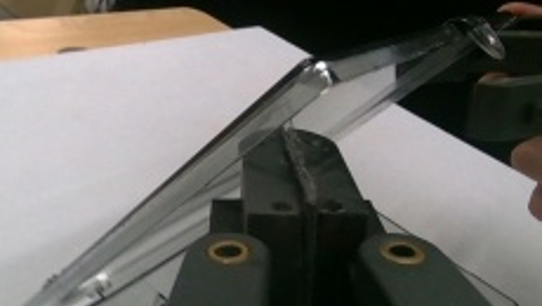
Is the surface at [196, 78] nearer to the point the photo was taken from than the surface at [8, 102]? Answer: no
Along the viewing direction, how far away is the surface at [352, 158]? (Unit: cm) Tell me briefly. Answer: 41.4 centimetres.
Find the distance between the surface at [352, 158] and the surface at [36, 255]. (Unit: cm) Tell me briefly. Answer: Looks like 26.0 centimetres.
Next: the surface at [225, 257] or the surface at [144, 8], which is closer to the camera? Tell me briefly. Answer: The surface at [225, 257], I think.
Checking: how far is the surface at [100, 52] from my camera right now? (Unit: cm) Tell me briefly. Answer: Approximately 41.3 centimetres.
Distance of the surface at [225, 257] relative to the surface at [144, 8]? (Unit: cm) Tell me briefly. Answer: Around 149.4 centimetres, point to point.
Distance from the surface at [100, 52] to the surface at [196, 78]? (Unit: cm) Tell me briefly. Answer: Approximately 8.3 centimetres.
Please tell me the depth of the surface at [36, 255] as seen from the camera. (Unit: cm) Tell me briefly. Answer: 22.1 centimetres, roughly.
